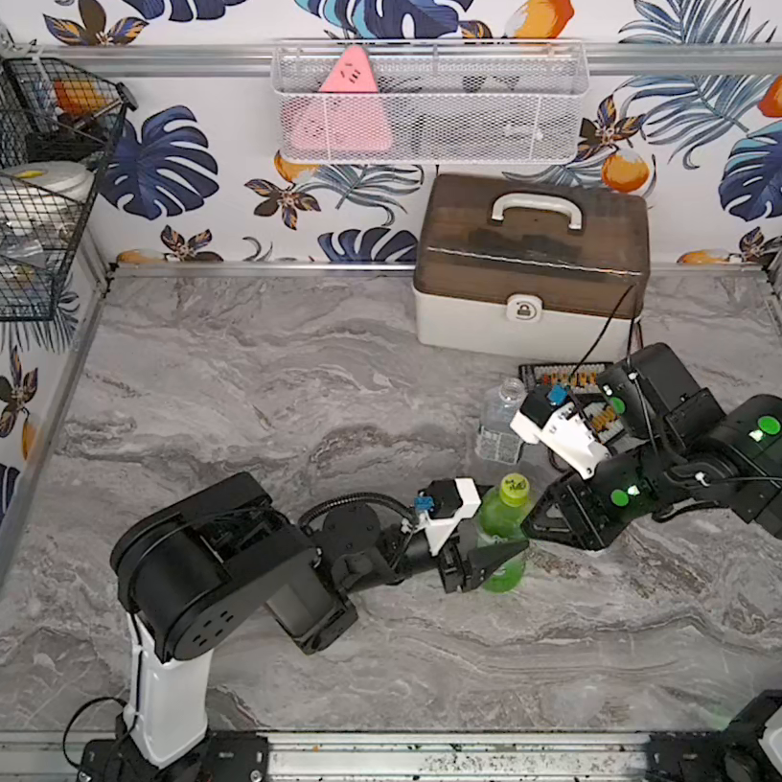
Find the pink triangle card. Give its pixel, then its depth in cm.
(348, 114), 92.0 cm
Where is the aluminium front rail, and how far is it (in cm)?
(461, 776), 77.2 cm
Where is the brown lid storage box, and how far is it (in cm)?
(502, 266), 96.8 cm
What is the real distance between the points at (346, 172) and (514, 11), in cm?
35.3
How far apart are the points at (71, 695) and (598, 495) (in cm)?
64.3
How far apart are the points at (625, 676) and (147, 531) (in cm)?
59.9
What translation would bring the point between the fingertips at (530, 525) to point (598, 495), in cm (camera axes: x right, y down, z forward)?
4.4, -4.8, -8.9
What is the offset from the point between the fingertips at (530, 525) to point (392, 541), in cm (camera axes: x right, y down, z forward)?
-13.8, 3.0, 5.0
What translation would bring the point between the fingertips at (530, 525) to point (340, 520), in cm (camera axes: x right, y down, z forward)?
-18.9, -0.6, -0.7
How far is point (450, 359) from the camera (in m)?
1.12
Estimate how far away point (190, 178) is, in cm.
114.7
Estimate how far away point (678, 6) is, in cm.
91.8
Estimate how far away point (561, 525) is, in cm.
70.2
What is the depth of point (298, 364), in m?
1.11
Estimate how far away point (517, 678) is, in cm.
82.7
